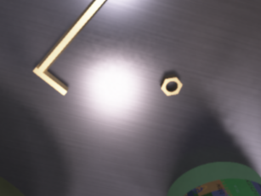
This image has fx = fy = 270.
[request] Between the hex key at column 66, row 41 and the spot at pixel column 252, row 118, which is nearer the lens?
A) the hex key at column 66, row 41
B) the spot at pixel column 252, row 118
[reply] A
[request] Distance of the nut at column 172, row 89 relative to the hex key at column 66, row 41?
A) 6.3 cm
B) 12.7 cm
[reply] A
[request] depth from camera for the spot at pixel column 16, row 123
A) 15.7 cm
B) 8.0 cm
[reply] A
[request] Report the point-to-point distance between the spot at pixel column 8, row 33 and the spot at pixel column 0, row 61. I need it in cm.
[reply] 1.6 cm
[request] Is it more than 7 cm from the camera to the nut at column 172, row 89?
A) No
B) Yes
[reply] B
